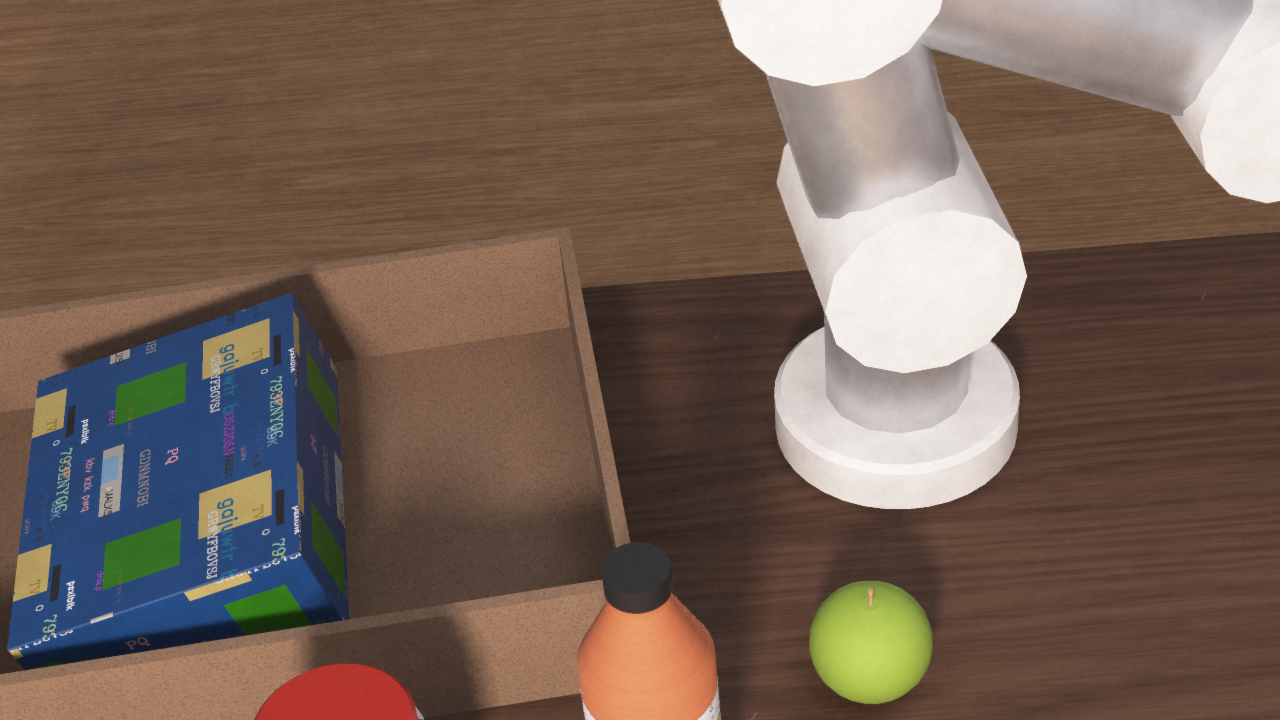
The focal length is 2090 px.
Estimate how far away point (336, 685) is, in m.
0.938
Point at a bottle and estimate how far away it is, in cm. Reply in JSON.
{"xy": [646, 646], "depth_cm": 90.3}
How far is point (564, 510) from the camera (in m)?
1.190
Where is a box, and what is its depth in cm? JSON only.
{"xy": [184, 494], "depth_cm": 110.1}
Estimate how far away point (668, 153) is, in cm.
286.8
